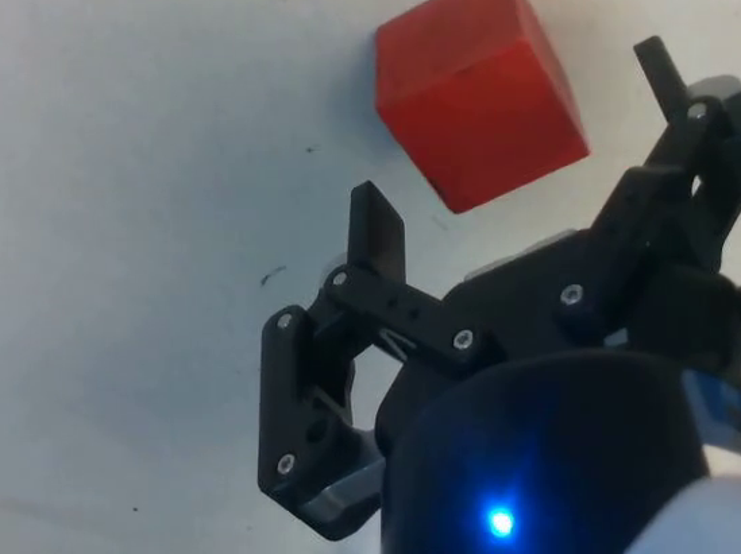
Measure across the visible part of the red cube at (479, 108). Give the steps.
Actual size ≈ 6.8 cm
Edge pixels: (426, 1), (518, 186)
Size in pixels = √((518 − 426)² + (186 − 1)²) = 207 px
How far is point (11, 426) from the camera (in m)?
0.43
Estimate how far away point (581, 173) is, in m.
0.32
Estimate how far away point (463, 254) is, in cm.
35.0
